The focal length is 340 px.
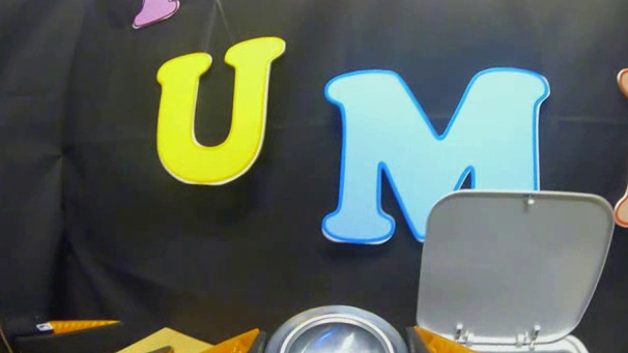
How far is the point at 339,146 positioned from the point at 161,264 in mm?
477

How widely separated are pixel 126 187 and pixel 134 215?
0.230 ft

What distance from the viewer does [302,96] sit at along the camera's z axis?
0.529 meters

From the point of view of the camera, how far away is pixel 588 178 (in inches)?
14.41

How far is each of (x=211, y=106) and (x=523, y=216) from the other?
1.725 ft

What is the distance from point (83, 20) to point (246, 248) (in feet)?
2.559

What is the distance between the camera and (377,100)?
476mm

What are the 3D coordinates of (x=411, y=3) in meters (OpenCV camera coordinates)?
(0.158, -0.333, 0.468)

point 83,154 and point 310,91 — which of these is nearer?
point 310,91

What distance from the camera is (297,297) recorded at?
0.548 metres

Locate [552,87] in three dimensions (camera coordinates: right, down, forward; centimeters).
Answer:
(35.1, -15.8, 38.1)

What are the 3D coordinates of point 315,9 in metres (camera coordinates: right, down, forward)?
(-0.002, -0.341, 0.526)

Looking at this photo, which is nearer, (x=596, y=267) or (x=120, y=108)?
(x=596, y=267)

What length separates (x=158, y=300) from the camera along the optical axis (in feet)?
2.151

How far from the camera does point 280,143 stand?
0.541 metres

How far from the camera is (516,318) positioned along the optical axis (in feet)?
0.879

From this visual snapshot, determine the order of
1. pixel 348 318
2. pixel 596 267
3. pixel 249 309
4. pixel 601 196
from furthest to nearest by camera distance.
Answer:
pixel 249 309 > pixel 601 196 > pixel 596 267 > pixel 348 318

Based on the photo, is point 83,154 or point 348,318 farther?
point 83,154

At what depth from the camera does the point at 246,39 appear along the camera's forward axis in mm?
557

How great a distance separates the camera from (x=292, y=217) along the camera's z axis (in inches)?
21.21

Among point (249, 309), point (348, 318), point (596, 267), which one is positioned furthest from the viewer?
point (249, 309)

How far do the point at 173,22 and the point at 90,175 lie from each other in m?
0.427

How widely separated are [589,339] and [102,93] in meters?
1.143
